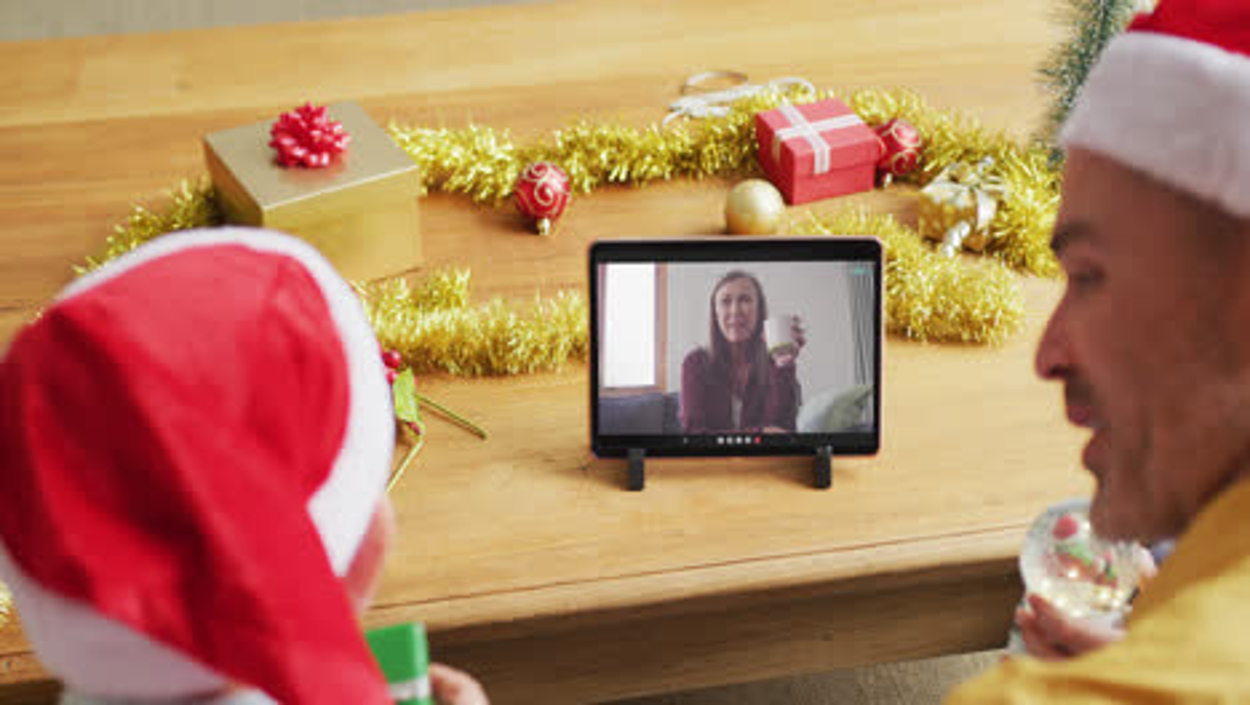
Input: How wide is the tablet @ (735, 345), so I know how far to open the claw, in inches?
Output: around 9.9 inches
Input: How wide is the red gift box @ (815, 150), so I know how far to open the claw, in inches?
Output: around 4.8 inches
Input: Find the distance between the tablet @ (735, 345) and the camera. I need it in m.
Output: around 1.749 metres
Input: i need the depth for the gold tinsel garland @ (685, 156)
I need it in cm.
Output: around 209.8 centimetres
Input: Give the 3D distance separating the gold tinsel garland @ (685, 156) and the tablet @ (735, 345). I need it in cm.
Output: around 40.3 centimetres
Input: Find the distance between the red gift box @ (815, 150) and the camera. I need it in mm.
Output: around 2028 millimetres
